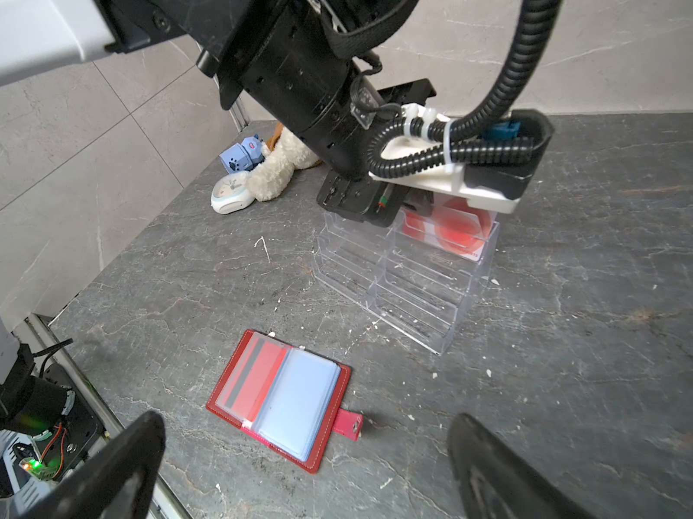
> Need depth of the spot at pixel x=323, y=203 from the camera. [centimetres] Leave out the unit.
25.0
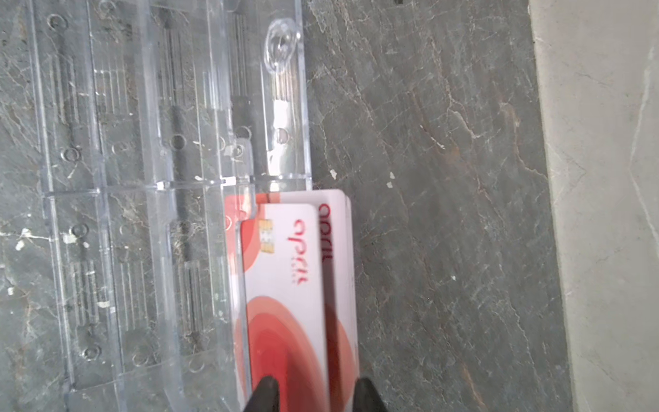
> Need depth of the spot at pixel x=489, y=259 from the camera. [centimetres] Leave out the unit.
32.1
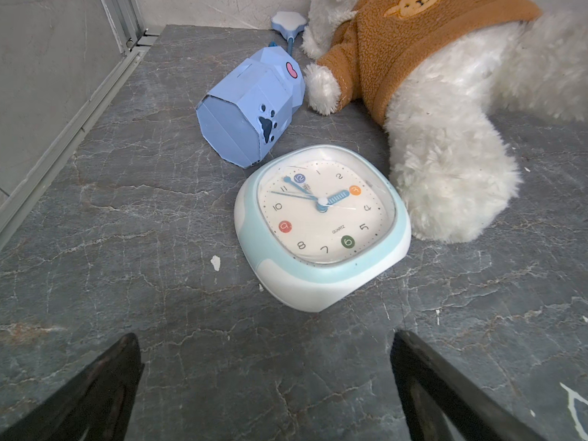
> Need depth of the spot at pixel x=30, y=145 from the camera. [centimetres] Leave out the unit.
23.8
